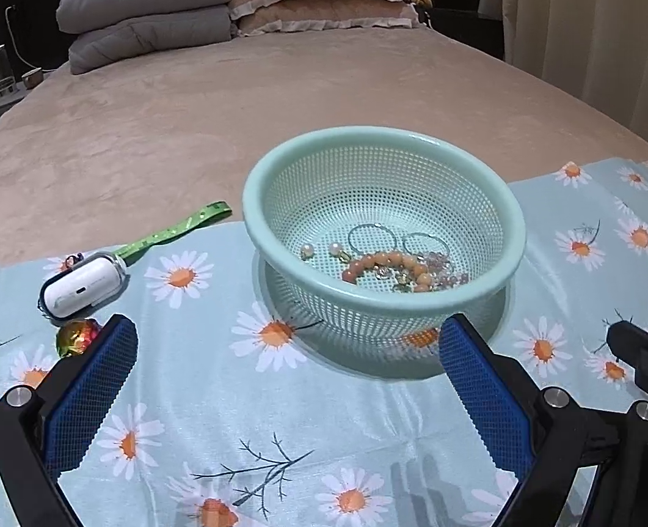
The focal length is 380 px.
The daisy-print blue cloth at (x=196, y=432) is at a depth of 21 centimetres.
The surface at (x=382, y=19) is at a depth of 114 centimetres.
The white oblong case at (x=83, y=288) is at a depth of 26 centimetres.
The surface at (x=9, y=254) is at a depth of 32 centimetres.
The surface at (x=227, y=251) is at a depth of 32 centimetres.
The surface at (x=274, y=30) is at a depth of 114 centimetres.
